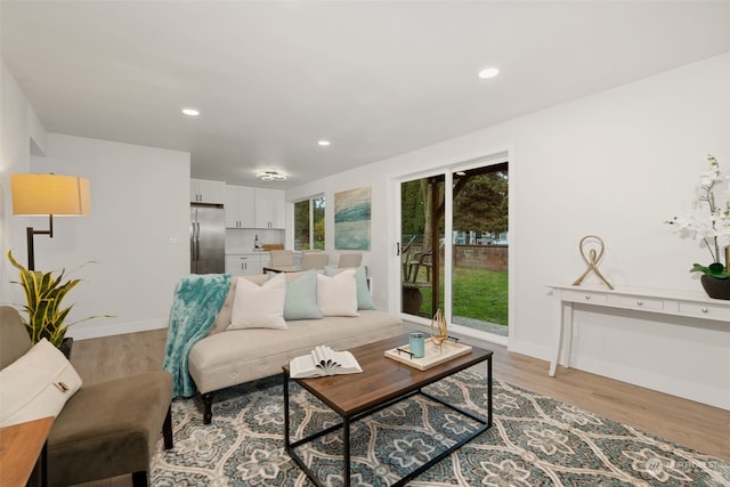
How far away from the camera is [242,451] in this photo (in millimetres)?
1849

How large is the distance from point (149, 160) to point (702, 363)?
6080mm

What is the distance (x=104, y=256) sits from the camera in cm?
419

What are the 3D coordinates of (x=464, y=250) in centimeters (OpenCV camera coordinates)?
(127, 9, 420)

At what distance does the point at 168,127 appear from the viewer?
12.1 ft

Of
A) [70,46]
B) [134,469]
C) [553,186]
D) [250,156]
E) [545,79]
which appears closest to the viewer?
[134,469]

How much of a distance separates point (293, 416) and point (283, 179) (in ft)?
16.2

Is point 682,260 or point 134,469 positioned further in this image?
point 682,260

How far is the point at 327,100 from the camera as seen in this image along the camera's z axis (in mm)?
3008

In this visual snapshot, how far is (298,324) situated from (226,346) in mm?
648

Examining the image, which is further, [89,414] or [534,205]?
[534,205]

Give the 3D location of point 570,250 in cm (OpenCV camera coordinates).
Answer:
(192, 6, 308)

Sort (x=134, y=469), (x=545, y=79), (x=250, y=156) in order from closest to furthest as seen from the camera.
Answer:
(x=134, y=469)
(x=545, y=79)
(x=250, y=156)

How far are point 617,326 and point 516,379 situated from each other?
97 cm

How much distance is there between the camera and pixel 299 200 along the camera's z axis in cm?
757

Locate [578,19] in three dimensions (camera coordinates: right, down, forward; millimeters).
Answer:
(1244, -1301, 1923)

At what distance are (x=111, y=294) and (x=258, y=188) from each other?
3969 mm

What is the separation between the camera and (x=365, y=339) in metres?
2.88

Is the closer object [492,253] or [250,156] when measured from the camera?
[492,253]

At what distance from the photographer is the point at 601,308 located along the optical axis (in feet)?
9.46

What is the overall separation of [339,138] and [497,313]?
2.88 metres

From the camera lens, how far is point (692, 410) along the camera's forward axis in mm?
2285

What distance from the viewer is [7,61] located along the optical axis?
2350 mm
